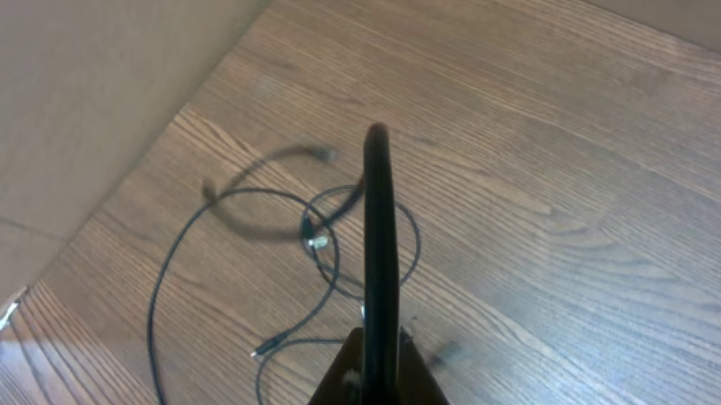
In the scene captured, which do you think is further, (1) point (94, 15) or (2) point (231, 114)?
(2) point (231, 114)

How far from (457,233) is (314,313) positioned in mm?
175

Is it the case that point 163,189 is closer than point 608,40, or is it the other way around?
point 608,40

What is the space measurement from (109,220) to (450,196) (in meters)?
0.426

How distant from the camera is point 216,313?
502 millimetres

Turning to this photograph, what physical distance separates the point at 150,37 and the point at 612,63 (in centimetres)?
54.2

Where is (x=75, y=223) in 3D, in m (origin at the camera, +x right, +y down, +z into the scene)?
(-0.358, 0.026, 0.573)

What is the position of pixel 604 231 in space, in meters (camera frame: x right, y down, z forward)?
(0.250, 0.030, 0.438)

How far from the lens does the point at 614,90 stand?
48.1 cm

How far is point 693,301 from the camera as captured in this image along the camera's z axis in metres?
0.401

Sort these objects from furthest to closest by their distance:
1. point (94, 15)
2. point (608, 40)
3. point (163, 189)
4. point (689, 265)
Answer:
point (163, 189)
point (608, 40)
point (94, 15)
point (689, 265)

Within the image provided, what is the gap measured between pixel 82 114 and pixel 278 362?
35.1 centimetres

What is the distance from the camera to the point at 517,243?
1.488 feet

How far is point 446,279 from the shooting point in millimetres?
458

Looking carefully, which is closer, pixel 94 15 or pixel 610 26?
pixel 94 15

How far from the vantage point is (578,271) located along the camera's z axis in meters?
0.432

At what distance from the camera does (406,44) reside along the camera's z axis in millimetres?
560

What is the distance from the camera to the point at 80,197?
1.834 feet

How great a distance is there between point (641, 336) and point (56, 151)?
0.638 meters

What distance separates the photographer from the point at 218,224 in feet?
1.762

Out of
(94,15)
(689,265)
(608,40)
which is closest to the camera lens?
(689,265)

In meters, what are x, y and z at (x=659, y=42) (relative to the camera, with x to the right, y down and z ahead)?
(0.346, -0.185, 0.487)

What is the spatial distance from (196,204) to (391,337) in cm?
51.7
